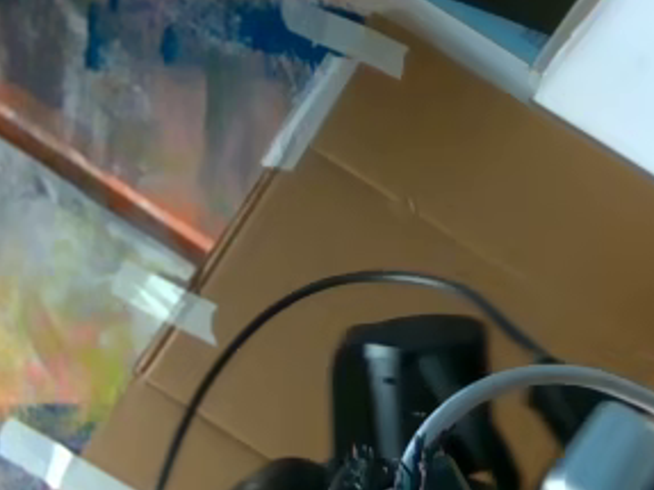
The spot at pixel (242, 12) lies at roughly one hundred four centimetres from the camera.
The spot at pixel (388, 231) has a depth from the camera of ninety-nine centimetres.
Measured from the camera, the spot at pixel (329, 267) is ninety-nine centimetres away.
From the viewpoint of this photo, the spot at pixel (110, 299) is one hundred centimetres away.
